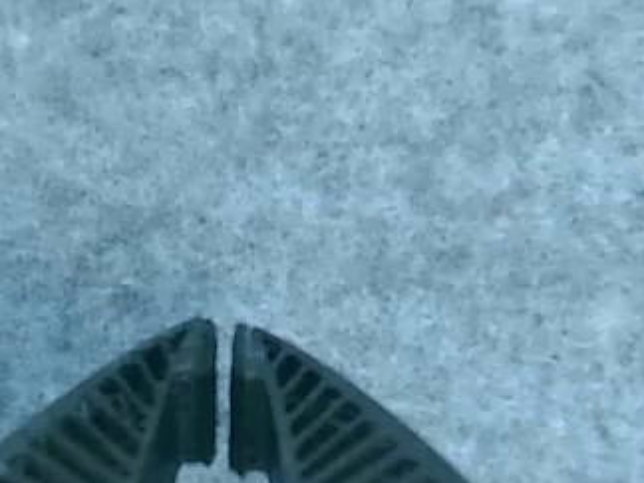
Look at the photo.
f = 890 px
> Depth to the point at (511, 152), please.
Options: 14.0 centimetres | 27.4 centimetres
14.0 centimetres
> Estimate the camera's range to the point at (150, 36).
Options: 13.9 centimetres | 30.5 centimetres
13.9 centimetres
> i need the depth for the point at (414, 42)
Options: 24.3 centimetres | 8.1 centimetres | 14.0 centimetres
14.0 centimetres
